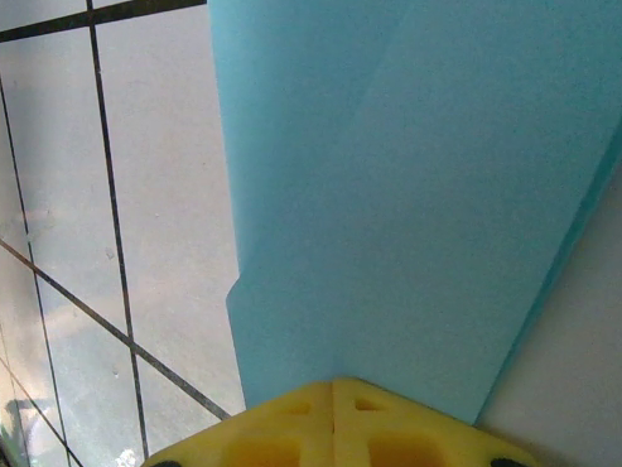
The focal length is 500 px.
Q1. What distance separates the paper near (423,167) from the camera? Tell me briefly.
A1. From the lens, the paper near (423,167) is about 71 millimetres away.

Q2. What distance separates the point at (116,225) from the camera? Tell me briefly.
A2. From the lens, the point at (116,225) is about 153 millimetres away.

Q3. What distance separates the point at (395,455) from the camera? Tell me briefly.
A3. From the lens, the point at (395,455) is about 72 millimetres away.

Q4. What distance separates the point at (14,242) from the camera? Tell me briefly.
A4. From the lens, the point at (14,242) is about 249 millimetres away.

